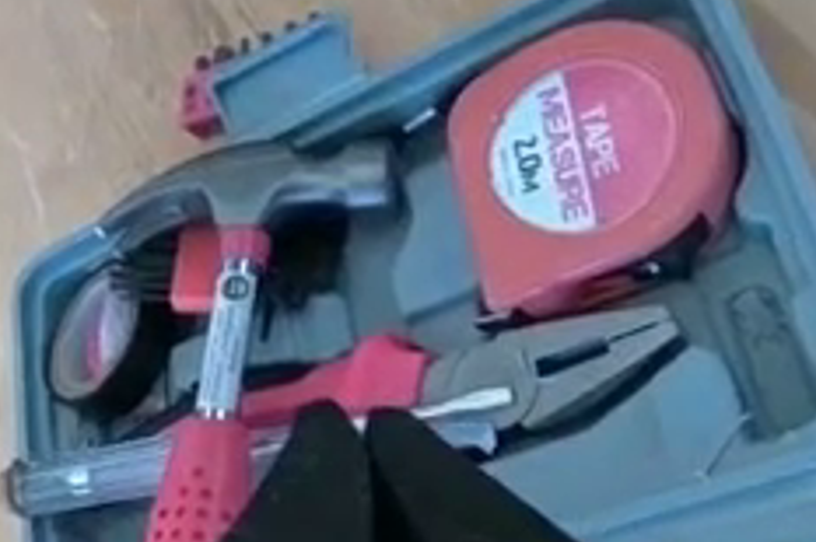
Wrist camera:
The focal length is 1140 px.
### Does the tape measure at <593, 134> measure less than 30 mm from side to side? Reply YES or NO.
NO

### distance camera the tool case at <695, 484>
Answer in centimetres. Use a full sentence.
Looking through the camera, the tool case at <695, 484> is about 20.8 cm away.

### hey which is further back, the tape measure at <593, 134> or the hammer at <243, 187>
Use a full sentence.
As for the tape measure at <593, 134> and the hammer at <243, 187>, the farther away is the hammer.

